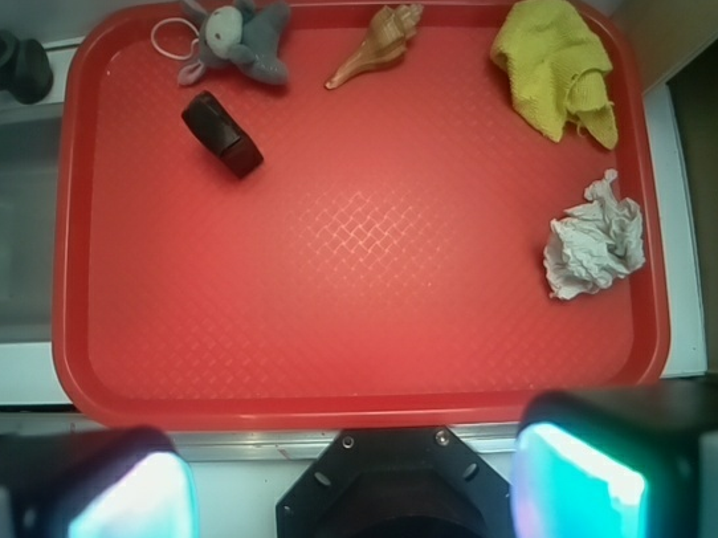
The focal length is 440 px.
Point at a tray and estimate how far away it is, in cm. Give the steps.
Location: (354, 323)
Edges: (57, 216), (656, 205)
Apparent span = √((656 − 57)² + (216 − 205)²) = 599 px
Physical span ≈ 41.1 cm
Distance from the camera = focal length × physical span / apparent span = 440 × 41.1 / 599 = 30.2 cm
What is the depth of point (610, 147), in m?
0.306
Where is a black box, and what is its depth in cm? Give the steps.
Location: (221, 135)
Edges: (207, 149), (236, 123)
Apparent span = √((236 − 207)² + (149 − 123)²) = 39 px
Physical span ≈ 2.5 cm
Distance from the camera = focal length × physical span / apparent span = 440 × 2.5 / 39 = 28.2 cm
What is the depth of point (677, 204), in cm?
31.1
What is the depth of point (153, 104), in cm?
30.5
